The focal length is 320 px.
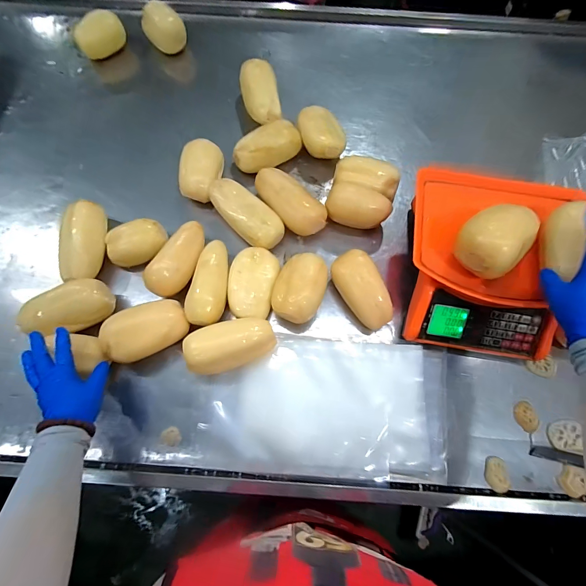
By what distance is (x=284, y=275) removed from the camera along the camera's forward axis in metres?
0.555

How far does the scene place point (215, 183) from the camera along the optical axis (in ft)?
2.060

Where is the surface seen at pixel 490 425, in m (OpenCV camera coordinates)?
(0.329, 0.222, 0.525)

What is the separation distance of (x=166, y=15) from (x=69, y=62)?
0.935ft

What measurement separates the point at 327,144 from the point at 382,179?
132 mm

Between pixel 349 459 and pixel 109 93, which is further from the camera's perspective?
pixel 109 93

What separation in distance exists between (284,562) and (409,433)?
0.323 m

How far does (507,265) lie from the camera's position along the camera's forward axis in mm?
441

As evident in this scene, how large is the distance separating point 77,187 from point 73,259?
20.7 cm

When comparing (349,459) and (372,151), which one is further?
(372,151)

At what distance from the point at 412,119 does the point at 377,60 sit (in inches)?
7.68

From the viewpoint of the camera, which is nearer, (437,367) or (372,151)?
(437,367)

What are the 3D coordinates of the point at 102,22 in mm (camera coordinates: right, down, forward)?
(-439, -625, 764)

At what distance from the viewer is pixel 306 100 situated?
750mm

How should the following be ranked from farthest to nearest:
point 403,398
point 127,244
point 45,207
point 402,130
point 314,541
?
point 402,130 → point 45,207 → point 127,244 → point 403,398 → point 314,541

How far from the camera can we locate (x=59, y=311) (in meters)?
0.508

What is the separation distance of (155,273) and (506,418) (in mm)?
637

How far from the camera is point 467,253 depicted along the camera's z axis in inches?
17.66

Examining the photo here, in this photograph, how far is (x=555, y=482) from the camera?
0.488 meters

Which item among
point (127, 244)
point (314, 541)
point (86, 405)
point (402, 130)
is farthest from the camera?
point (402, 130)

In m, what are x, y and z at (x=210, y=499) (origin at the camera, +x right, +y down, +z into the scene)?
(-0.307, 0.773, 1.175)

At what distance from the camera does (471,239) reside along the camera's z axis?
1.443ft

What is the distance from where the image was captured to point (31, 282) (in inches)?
23.78
